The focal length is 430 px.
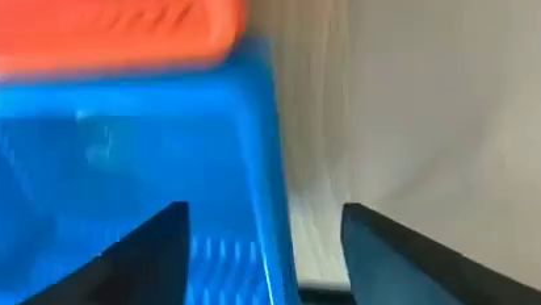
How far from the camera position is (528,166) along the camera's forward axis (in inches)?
8.34

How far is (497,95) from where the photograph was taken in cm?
19.6

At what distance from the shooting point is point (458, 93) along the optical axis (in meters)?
0.198

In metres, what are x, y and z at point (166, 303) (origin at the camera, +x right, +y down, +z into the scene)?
(-0.020, 0.029, 0.080)

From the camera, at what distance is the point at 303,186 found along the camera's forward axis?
246mm

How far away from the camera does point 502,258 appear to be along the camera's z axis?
24.5 cm

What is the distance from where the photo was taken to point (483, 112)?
0.201 m

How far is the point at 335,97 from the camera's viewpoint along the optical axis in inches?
8.32

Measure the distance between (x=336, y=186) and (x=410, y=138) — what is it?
47 mm

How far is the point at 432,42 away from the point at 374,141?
0.055 meters

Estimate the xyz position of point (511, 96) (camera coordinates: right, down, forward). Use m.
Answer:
(0.104, -0.024, 0.195)

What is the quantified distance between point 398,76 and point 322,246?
11.8 centimetres

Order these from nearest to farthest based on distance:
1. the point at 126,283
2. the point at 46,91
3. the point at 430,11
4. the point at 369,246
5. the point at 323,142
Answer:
the point at 126,283 < the point at 369,246 < the point at 46,91 < the point at 430,11 < the point at 323,142

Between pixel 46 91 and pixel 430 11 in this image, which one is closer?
pixel 46 91

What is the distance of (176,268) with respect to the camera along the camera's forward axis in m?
0.087

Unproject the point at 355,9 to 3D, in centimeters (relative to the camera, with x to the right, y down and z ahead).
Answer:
(3.6, -6.2, 18.7)

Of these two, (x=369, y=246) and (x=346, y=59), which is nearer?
(x=369, y=246)

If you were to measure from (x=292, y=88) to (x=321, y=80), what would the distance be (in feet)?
0.048

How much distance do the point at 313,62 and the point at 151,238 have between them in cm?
14.3

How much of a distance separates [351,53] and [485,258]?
14.1 cm

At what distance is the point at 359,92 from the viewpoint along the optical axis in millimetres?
208

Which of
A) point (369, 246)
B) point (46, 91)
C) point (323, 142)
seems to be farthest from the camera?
point (323, 142)

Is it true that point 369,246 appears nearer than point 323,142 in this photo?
Yes
